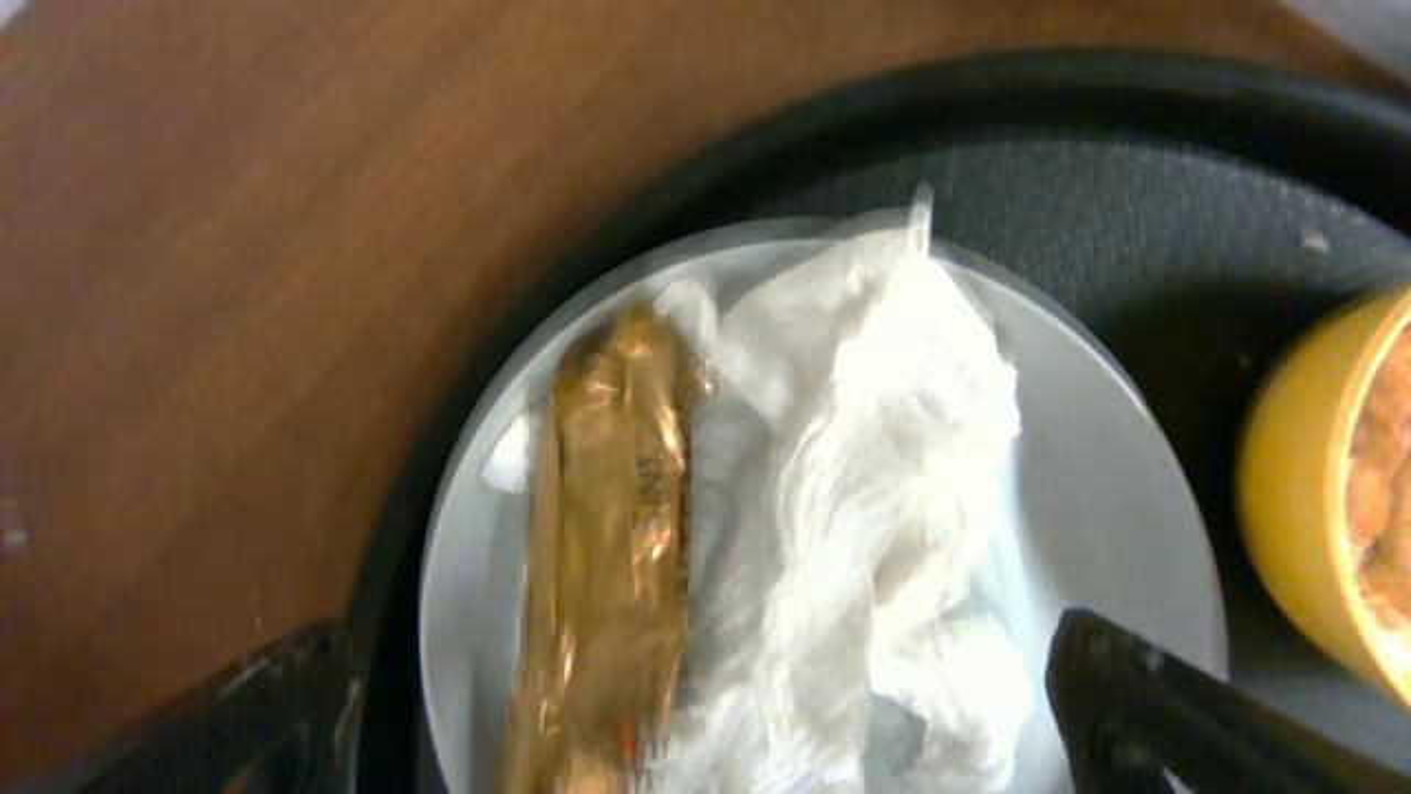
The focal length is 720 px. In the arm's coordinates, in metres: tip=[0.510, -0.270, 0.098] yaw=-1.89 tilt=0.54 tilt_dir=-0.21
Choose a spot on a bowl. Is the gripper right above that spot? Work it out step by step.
Bowl: pixel (1295, 448)
Spot straight below the gripper: (721, 576)
Gap right in the image ≈ 0.123 m
Gap up in the image ≈ 0.029 m
Image right, in the arm's axes = (cos(yaw), sin(yaw)) = (cos(-1.89), sin(-1.89)) = (-0.314, -0.949)
Image up, in the arm's axes = (-sin(yaw), cos(yaw)) = (0.949, -0.314)
Move = gap right × image right + gap up × image up = 0.123 × (-0.314, -0.949) + 0.029 × (0.949, -0.314) = (-0.011, -0.126) m
New position = tip + move = (0.510, -0.270) + (-0.011, -0.126) = (0.499, -0.396) m
Distance to move = √((-0.011)² + (-0.126)²) = 0.126 m
Lined up (within 0.02 m)? 0.126 ≥ 0.02, so no
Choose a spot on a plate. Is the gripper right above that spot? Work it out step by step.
Plate: pixel (1105, 548)
Spot straight below the gripper: (721, 576)
Gap right in the image ≈ 0.095 m
Gap up in the image ≈ 0.004 m
Image right, in the arm's axes = (cos(yaw), sin(yaw)) = (cos(-1.89), sin(-1.89)) = (-0.314, -0.949)
Image up, in the arm's axes = (-sin(yaw), cos(yaw)) = (0.949, -0.314)
Move = gap right × image right + gap up × image up = 0.095 × (-0.314, -0.949) + 0.004 × (0.949, -0.314) = (-0.026, -0.091) m
New position = tip + move = (0.510, -0.270) + (-0.026, -0.091) = (0.484, -0.361) m
Distance to move = √((-0.026)² + (-0.091)²) = 0.095 m
Lined up (within 0.02 m)? 0.095 ≥ 0.02, so no
